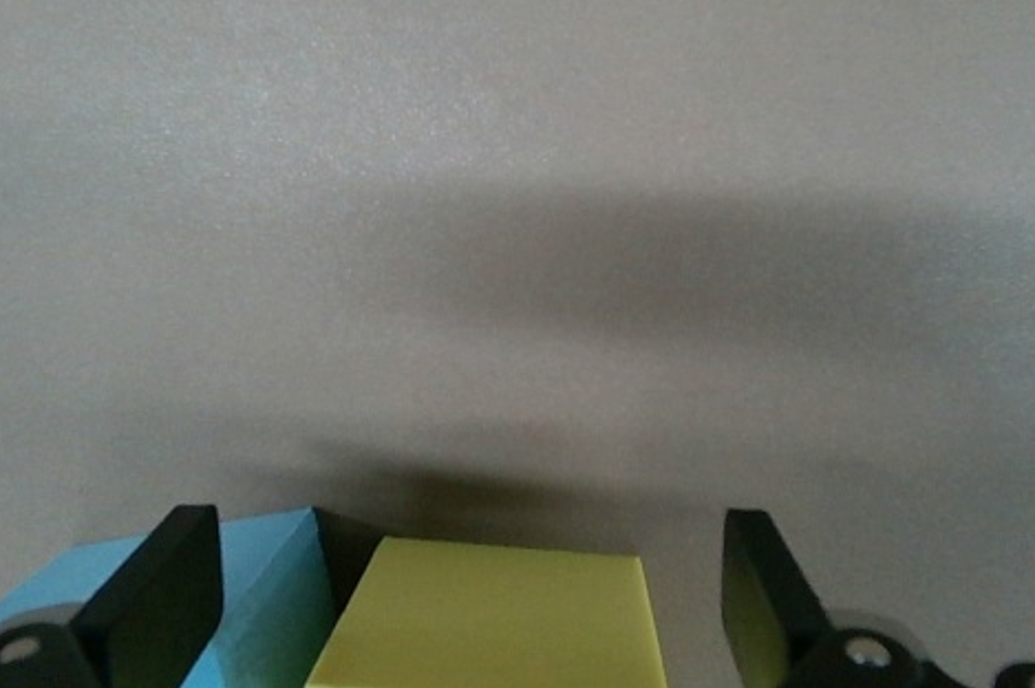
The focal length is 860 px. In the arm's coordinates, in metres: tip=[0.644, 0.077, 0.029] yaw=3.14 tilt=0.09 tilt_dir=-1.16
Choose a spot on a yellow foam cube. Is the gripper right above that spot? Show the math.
Yellow foam cube: pixel (466, 651)
Going straight down, the gripper lands at: (486, 508)
Error right in the image ~ 0.000 m
Error up in the image ~ -0.011 m
Image right, in the arm's axes = (cos(yaw), sin(yaw)) = (cos(3.14), sin(3.14)) = (-1.000, 0.002)
Image up, in the arm's axes = (-sin(yaw), cos(yaw)) = (-0.002, -1.000)
Move = error right * image right + error up * image up = 0.000 * (-1.000, 0.002) + (-0.011) * (-0.002, -1.000) = (0.000, 0.011) m
Target = tip + move = (0.644, 0.077) + (0.000, 0.011) = (0.644, 0.088) m
Length of the move = sqrt(0.000**2 + 0.011**2) = 0.011 m
Lined up (within 0.02 m)? 0.011 < 0.02, so yes
